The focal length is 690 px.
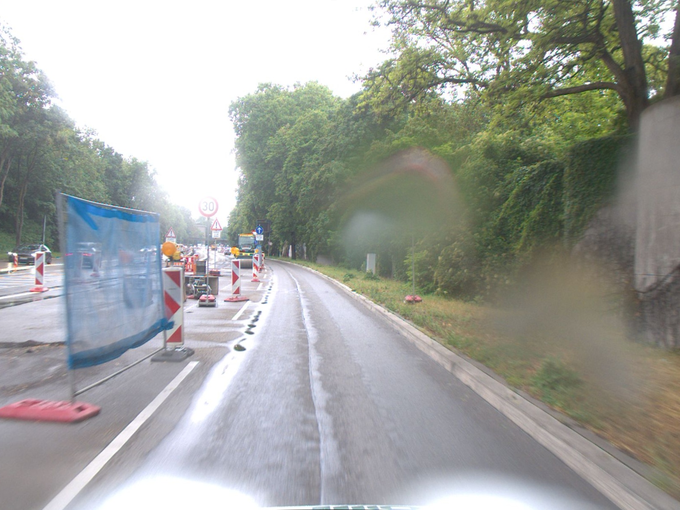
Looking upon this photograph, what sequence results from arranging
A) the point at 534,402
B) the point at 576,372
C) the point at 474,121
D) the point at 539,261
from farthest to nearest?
the point at 474,121
the point at 539,261
the point at 576,372
the point at 534,402

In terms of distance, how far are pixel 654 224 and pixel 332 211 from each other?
170ft

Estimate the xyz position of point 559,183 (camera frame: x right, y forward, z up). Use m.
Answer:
(6.51, 20.40, 2.03)

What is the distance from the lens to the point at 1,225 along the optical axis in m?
66.9

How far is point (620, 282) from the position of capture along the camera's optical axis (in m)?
16.0

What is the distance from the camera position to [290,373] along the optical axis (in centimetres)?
869

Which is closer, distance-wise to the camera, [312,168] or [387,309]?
[387,309]

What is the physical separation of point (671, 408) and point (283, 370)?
15.0ft

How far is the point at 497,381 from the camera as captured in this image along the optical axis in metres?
7.71

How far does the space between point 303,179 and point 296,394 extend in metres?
72.4

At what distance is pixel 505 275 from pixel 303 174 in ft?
194

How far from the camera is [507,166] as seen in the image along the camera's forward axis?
2366cm

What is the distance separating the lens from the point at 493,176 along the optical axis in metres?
23.4

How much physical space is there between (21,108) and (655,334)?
169 feet

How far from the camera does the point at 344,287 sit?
28.6 m

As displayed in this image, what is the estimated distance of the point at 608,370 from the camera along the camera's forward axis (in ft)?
26.1

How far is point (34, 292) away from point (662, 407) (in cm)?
2022

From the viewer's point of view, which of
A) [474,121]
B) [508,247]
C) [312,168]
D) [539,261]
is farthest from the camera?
[312,168]

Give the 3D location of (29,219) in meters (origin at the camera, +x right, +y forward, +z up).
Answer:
(-34.47, 75.84, 3.73)

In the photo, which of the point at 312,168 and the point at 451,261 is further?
the point at 312,168

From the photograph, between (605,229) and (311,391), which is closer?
(311,391)

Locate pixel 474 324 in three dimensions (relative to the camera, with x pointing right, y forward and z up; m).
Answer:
(2.53, 12.95, -1.24)

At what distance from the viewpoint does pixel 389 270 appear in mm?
43980
